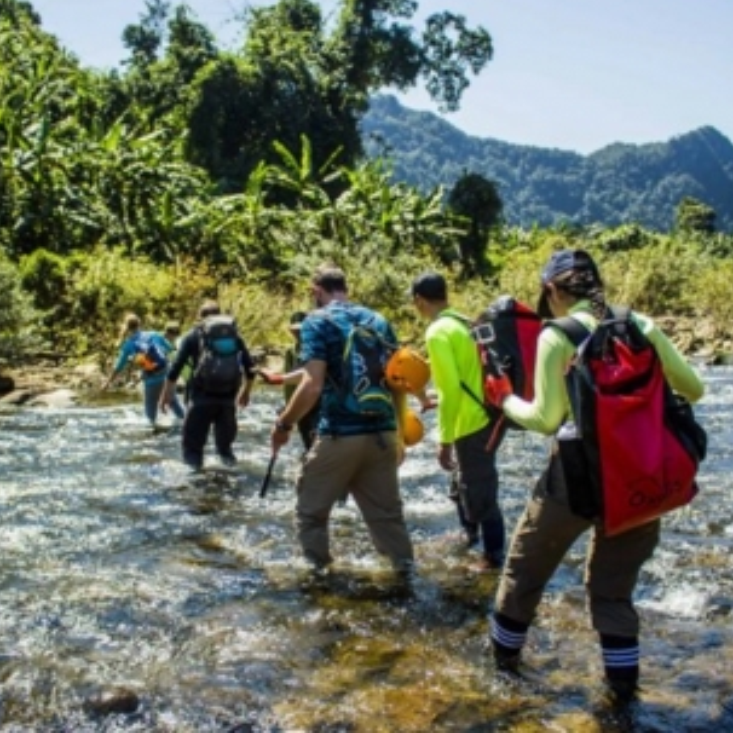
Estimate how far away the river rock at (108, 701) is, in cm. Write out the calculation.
Edges: (84, 703), (139, 698)
True size ≈ 23.7 cm
Apparent size = √((139 - 84)² + (703 - 698)²) = 55 px
Focal length ≈ 920 px
Distance from the camera = focal length · true size / apparent size = 920 · 23.7 / 55 = 396.4 cm
